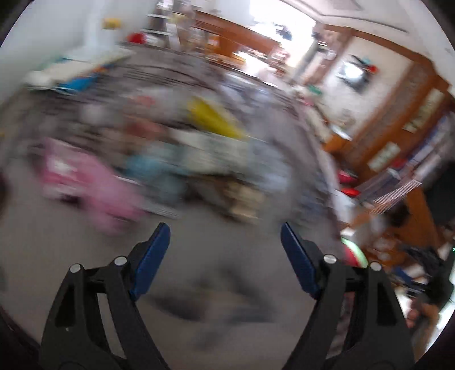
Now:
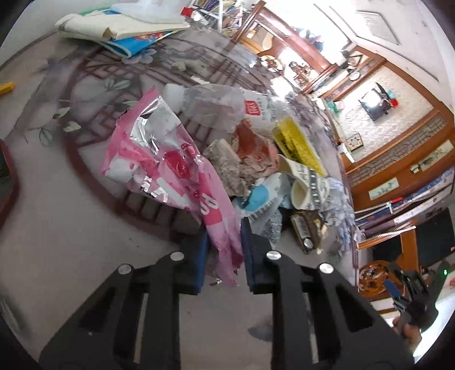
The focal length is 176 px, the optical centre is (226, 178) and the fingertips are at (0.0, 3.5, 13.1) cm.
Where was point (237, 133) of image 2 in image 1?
[126, 123]
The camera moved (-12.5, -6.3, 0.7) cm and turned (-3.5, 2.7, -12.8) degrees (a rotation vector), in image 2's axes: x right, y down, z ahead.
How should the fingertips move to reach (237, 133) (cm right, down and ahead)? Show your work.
In image 1: (126, 123)
Lens distortion: too large to triangulate
Depth by eye ≈ 16.8 cm
Right of the camera = (x - centre x) · depth / focal length = (237 - 226) · 16.8 / 176 = 1.1 cm
Down from the camera = (y - centre y) · depth / focal length = (133 - 178) · 16.8 / 176 = -4.3 cm
Offset = (right, down, depth) - fingertips = (1.1, -4.3, 16.8) - (0.0, 3.5, 13.1) = (1.1, -7.8, 3.7) cm
Between the fingers? no
